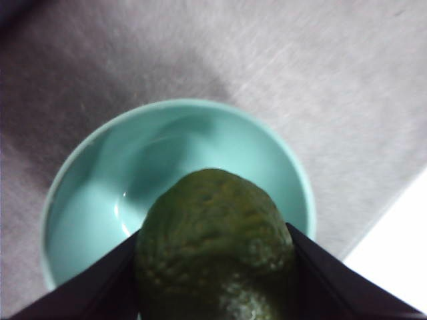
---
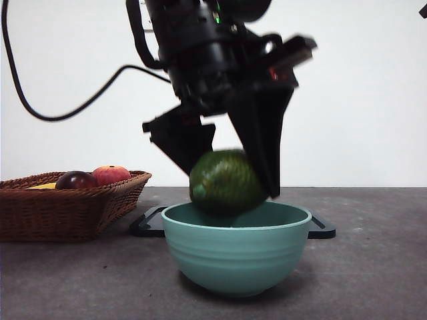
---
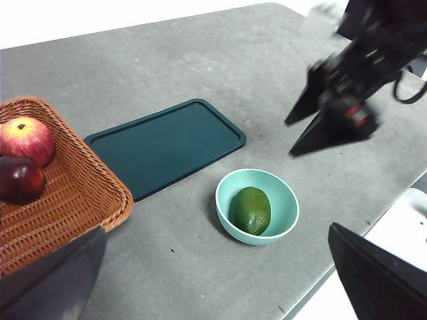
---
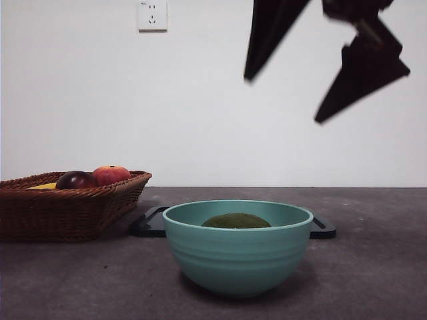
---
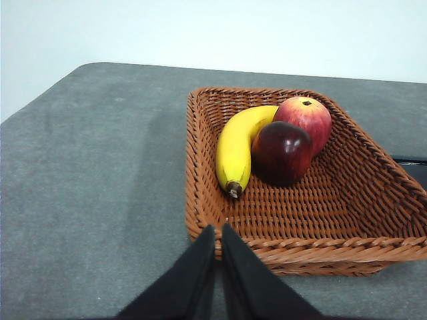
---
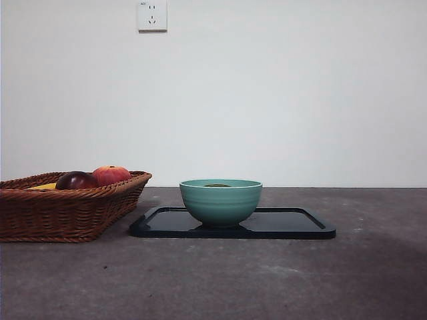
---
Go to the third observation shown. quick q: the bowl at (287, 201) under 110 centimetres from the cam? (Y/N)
Y
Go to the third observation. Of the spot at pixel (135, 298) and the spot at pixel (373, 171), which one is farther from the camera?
The spot at pixel (373, 171)
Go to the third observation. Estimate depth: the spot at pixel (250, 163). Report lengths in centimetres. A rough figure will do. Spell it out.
Fifty-five centimetres
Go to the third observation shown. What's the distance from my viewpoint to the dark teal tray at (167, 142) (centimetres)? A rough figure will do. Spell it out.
Fifty-five centimetres
